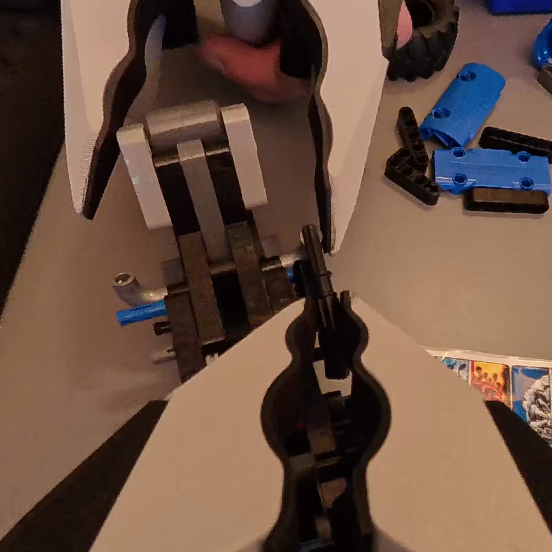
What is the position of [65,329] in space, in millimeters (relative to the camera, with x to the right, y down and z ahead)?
(-87, 26, 226)

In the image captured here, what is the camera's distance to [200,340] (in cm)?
15.7

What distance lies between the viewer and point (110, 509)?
7.2 centimetres

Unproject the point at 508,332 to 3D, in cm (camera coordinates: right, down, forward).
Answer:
(10.1, 2.6, 21.1)

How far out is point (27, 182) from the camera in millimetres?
259

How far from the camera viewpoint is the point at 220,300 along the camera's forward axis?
6.59 inches

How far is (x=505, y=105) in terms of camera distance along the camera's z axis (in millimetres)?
283

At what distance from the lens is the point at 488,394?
19.7 centimetres

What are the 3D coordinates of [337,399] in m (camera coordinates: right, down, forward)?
(0.018, 0.036, 0.138)

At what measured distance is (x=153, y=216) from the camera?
0.564 ft

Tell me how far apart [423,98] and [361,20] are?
126 millimetres

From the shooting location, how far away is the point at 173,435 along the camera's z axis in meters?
0.085

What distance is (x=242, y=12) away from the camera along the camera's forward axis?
0.218 m
